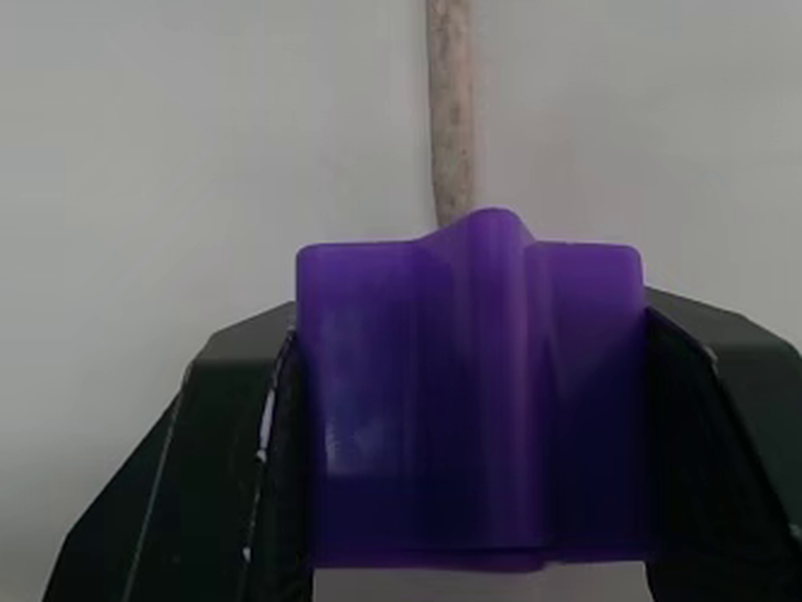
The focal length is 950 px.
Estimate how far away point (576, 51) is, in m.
0.112
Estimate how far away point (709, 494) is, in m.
0.070
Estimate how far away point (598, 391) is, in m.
0.082
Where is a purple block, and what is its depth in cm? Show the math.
Location: (473, 352)
Edges: (468, 218), (476, 569)
Size in the image = √((476 − 468)² + (569 − 218)²) = 351 px
Physical size ≈ 2.9 cm
Distance from the camera = focal length × physical size ÷ size in the image = 950 × 2.9 ÷ 351 = 7.8 cm
